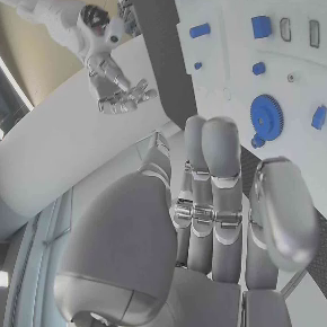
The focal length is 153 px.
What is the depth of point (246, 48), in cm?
18.0
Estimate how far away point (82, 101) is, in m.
1.08
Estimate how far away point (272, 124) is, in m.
0.19
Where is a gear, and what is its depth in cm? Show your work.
Pixel: (265, 114)
Edges: (266, 94), (267, 141)
Apparent size = sqrt((267 - 266)^2 + (141 - 94)^2) = 47 px
Real size: about 6.0 cm
Distance from the camera = focal length * real size / apparent size = 153 * 6.0 / 47 = 19.5 cm
